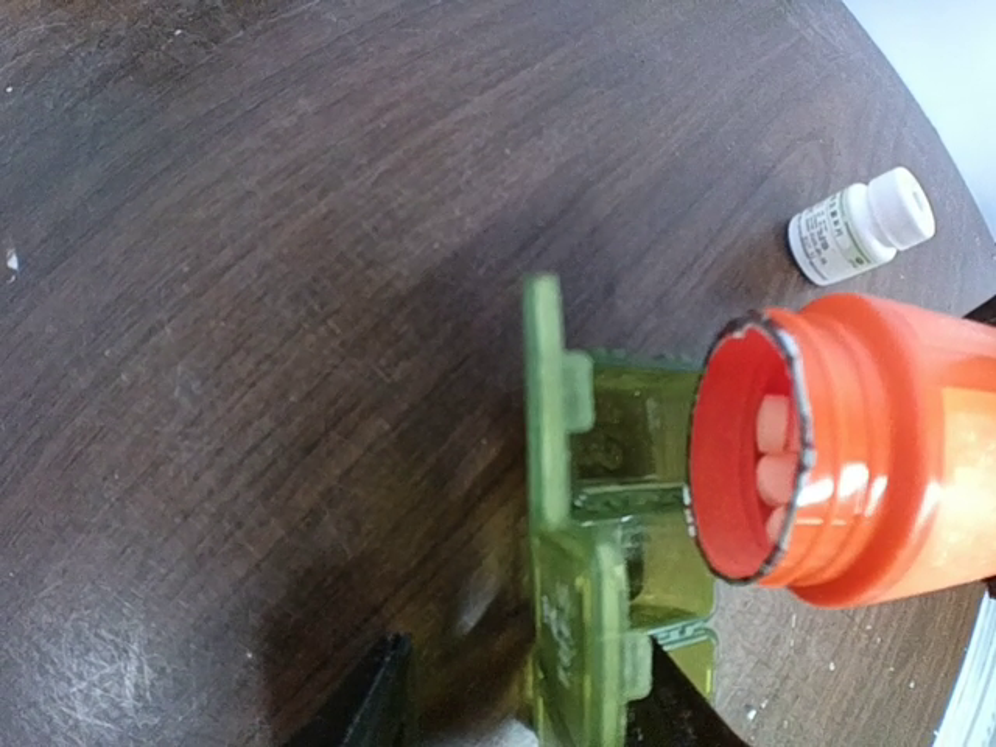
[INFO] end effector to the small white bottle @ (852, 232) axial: 9.0cm
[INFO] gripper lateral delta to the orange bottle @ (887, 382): right: 5.0cm
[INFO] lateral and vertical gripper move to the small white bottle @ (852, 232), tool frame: right: 11.0cm; up: 7.5cm
